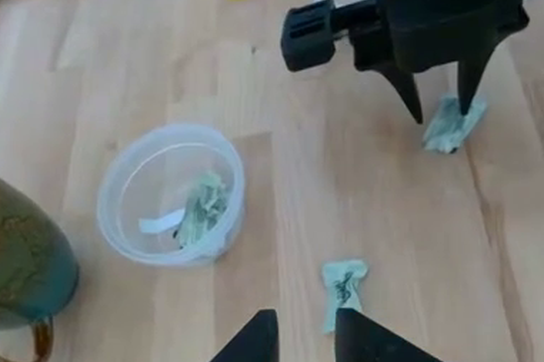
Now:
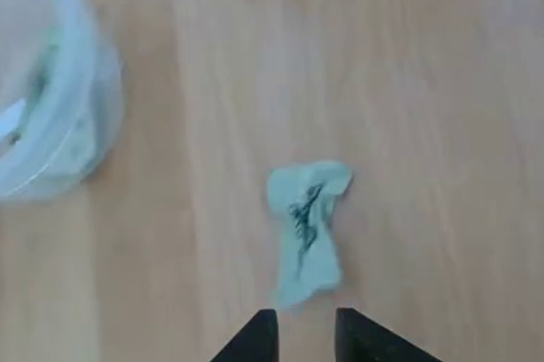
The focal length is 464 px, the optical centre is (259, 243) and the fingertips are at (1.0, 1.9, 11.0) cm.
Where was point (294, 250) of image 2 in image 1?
[335, 305]
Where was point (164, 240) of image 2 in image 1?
[260, 297]
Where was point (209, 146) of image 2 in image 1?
[289, 247]
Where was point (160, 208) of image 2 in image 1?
[258, 280]
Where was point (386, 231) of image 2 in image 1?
[386, 305]
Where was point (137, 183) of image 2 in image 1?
[245, 265]
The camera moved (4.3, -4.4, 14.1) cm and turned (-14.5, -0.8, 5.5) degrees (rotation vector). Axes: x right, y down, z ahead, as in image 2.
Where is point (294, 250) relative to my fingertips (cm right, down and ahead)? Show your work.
Match in image 1: (335, 305)
Lens distortion: small
With the camera's turn undone = (335, 305) rotated by (14.5, 0.8, -5.5) degrees = (342, 179)
Shift in y = 179 − 250 = -71 px
Pixels from centre = 179 − 243 = -64 px
Depth = (focal length × move down − pixels from centre × move ahead) / shift = (464 × (-4.4) − (-64) × 14.1) / (-71) = (-2041.6 − (-902.4)) / (-71) = -1139.2 / (-71) = 16.0 cm
Right of the camera = (x − centre x) × depth / focal length = (294 − 259) × 16.0 / 464 = 1.2 cm
Down from the camera = (y − centre y) × depth / focal length = (250 − 243) × 16.0 / 464 = 0.2 cm
Offset = (right, down, depth) − fingertips = (1.2, 0.2, 16.0) − (1.0, 1.9, 11.0) = (0.2, -1.7, 5.0) cm
If I closed now, would that point be between the fingertips? no
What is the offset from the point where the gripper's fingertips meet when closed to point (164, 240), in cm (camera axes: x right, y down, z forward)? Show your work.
Match in image 1: (260, 297)
Lens distortion: small
With the camera's turn undone = (260, 297) rotated by (14.5, 0.8, -5.5) degrees = (266, 178)
Shift in x = 266 − 164 = 102 px
Pixels from centre = 266 − 259 = 7 px
Depth = (focal length × move right − pixels from centre × move ahead) / shift = (464 × 4.3 − 7 × 14.1) / 102 = (1995.2 − 98.7) / 102 = 1896.5 / 102 = 18.6 cm
Right of the camera = (x − centre x) × depth / focal length = (164 − 259) × 18.6 / 464 = -3.8 cm
Down from the camera = (y − centre y) × depth / focal length = (240 − 243) × 18.6 / 464 = -0.1 cm
Offset = (right, down, depth) − fingertips = (-3.8, -0.1, 18.6) − (1.0, 1.9, 11.0) = (-4.8, -2.0, 7.6) cm
If I closed now, would that point be between the fingertips? no
